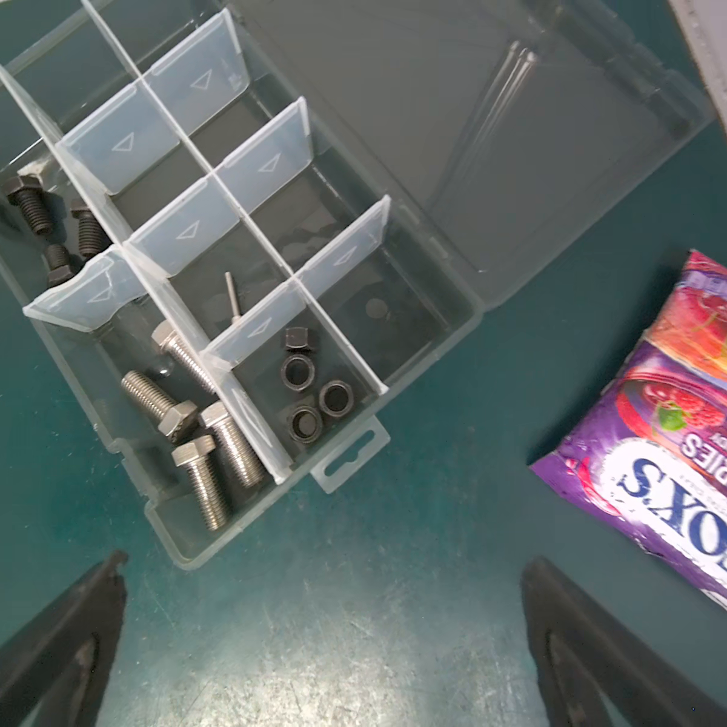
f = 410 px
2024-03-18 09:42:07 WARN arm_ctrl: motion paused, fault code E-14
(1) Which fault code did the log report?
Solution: Fault code E-14
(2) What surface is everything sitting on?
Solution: It's all on a dark green, slightly shiny surface with some scuffs.
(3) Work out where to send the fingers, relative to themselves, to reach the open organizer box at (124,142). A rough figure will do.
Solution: left by 0.12 metres, up by 0.08 metres, forward by 0.23 metres
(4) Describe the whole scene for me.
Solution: A clear plastic compartment box lies open at the upper left, with silver bolts, dark bolts and nuts sorted into some of its sections. A purple and red candy bag is at the right edge, partly out of frame. Two dark gripper fingers reach in from the bottom corners.
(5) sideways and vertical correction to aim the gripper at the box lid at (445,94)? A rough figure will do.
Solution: right by 0.09 metres, up by 0.11 metres
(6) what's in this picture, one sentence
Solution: An open divided plastic box of bolts and nuts sits near a purple candy bag, with a gripper's fingers at the bottom of the view.
